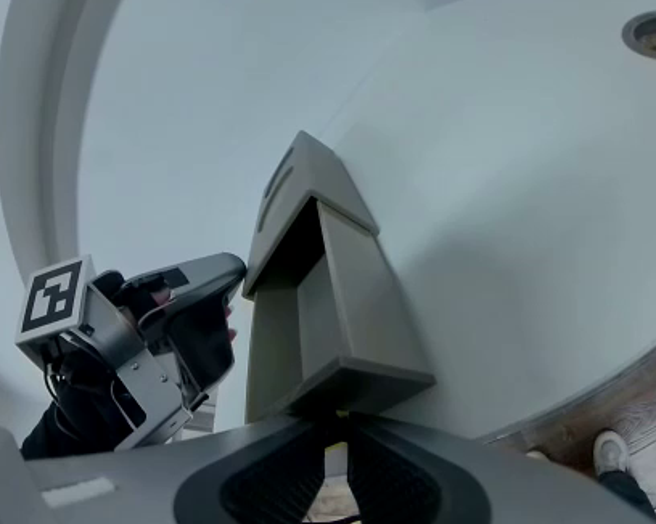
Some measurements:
Between the spot at pixel (528, 425) and the spot at pixel (412, 137), how far is it (meters)? Just the number.
=> 0.235
Tell me if the spot at pixel (201, 98) is farther away than the spot at pixel (269, 357).
=> yes
Would you say the spot at pixel (198, 282) is behind the spot at pixel (487, 225), depth-wise, from the camera's view?
=> yes
Say the depth of the spot at pixel (259, 95). (in meters) Just the number.
=> 0.481
From the camera's viewpoint, is the spot at pixel (412, 137) closer in than the spot at pixel (528, 425)?
=> no
If I drew a straight line from the spot at pixel (198, 282) to the spot at pixel (487, 225), how long would it be (meters)? Just the number.
=> 0.202
